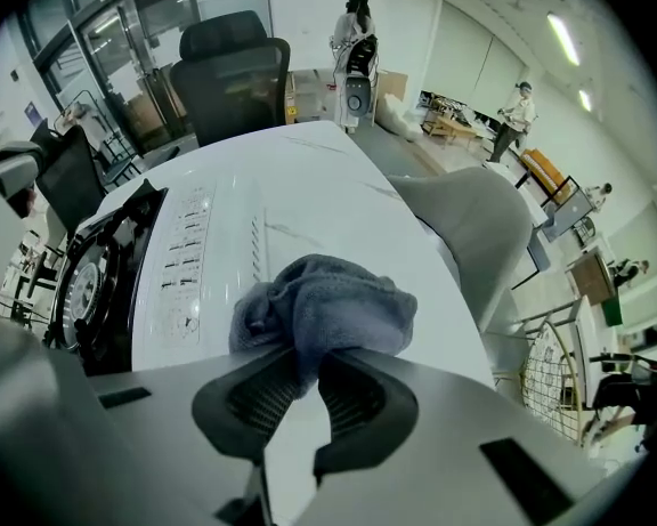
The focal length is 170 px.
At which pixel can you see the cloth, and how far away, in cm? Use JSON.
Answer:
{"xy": [324, 306], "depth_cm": 9.7}

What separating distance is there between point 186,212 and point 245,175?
0.190m

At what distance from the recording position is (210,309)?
8.7 cm

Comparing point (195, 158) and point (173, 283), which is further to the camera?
point (195, 158)

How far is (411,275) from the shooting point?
0.645 ft

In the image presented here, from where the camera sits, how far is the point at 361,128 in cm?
194.1

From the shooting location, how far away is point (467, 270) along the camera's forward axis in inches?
17.45

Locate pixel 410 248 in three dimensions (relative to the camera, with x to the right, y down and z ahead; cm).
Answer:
(10.5, -1.9, 21.4)

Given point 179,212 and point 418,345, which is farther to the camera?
point 418,345

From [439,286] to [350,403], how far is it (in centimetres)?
17.4

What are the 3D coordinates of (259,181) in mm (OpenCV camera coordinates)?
(-113, -135, 256)

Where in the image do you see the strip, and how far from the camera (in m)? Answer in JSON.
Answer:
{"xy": [193, 269], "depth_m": 0.094}

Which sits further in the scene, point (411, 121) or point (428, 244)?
point (411, 121)

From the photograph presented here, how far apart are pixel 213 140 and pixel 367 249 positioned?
2.953 feet

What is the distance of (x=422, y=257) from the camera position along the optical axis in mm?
209

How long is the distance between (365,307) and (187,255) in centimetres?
12.5

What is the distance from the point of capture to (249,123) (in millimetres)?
614

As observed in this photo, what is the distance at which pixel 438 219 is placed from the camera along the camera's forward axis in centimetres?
49.4

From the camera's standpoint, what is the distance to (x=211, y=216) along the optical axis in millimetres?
115
